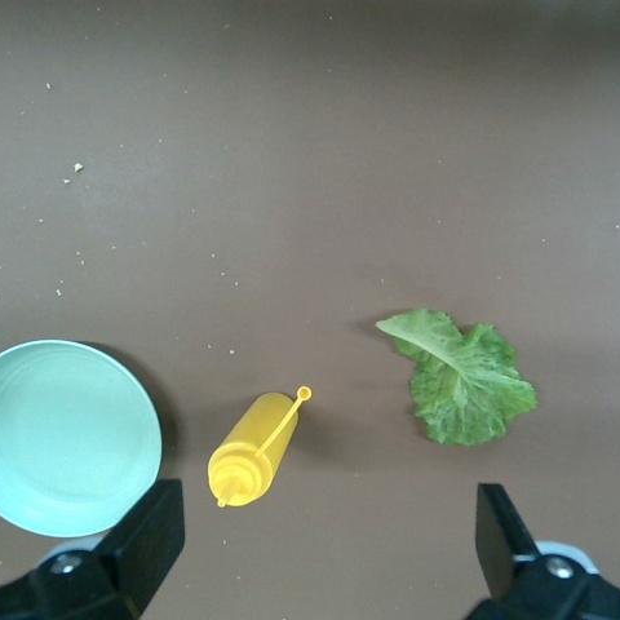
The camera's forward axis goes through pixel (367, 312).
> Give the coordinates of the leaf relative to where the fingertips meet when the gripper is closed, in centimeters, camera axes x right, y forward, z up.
(10.8, 31.5, -1.5)
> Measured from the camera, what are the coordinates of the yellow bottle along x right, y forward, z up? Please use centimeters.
(-8.7, 35.3, -10.8)
